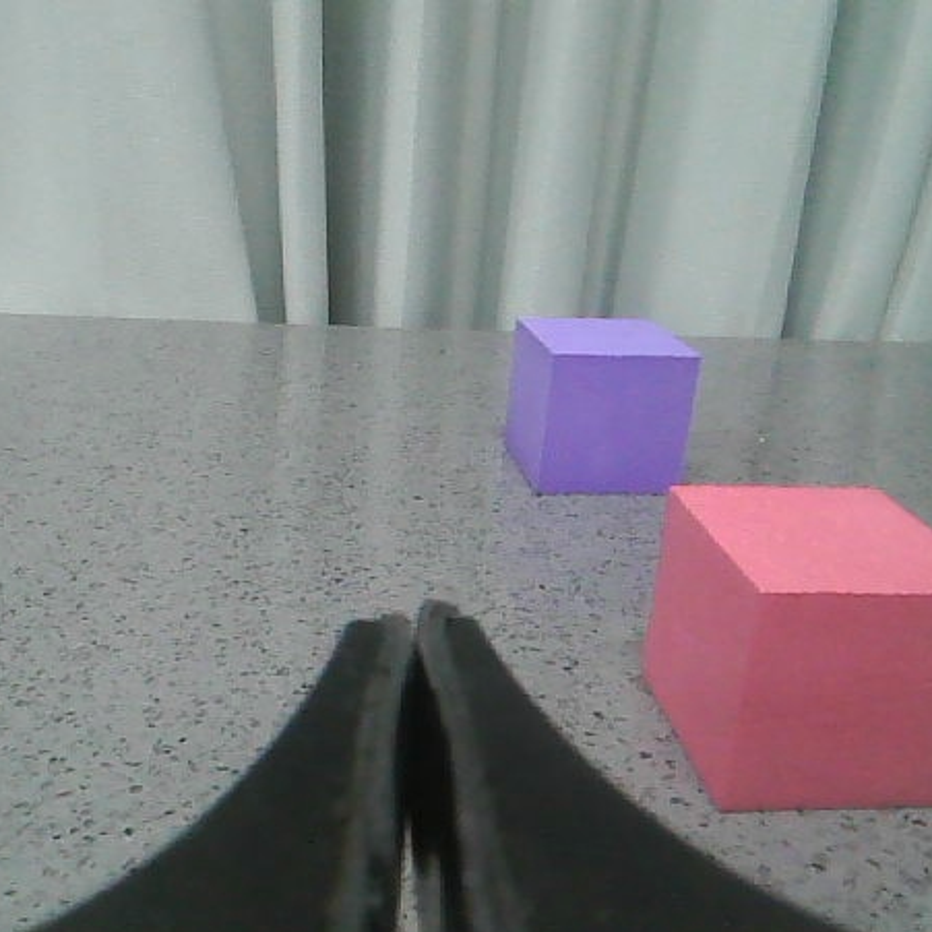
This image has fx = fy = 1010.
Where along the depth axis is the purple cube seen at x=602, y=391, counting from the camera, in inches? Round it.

approximately 16in

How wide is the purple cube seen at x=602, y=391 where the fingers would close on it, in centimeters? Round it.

approximately 8cm

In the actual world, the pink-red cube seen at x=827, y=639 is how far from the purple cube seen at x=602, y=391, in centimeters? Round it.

approximately 19cm

